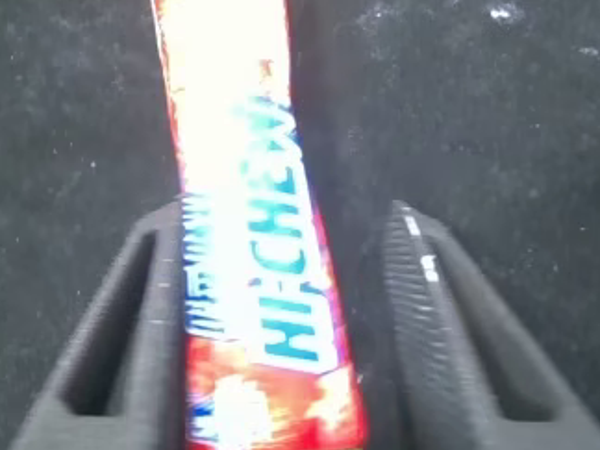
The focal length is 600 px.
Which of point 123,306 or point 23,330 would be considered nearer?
point 123,306

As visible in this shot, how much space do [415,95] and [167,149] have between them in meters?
0.053

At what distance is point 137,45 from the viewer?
13.3 centimetres

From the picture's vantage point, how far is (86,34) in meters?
0.133

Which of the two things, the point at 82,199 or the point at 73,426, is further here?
the point at 82,199

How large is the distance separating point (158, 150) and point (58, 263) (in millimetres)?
31

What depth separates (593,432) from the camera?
78mm

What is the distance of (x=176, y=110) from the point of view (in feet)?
0.361

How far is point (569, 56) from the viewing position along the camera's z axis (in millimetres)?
134

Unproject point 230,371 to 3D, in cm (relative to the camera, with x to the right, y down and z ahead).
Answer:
(-1.1, 2.3, 9.3)

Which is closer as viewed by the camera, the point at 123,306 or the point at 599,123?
the point at 123,306

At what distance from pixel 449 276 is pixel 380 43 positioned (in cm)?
5.7

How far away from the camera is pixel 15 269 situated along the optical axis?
0.382 ft

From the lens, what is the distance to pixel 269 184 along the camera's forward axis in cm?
10.4

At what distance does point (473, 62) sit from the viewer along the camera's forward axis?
0.133 metres

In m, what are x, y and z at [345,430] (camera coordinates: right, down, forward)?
(0.007, 0.033, 0.095)

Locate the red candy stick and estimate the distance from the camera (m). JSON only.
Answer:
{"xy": [241, 215], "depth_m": 0.101}

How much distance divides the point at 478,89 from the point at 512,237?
32mm
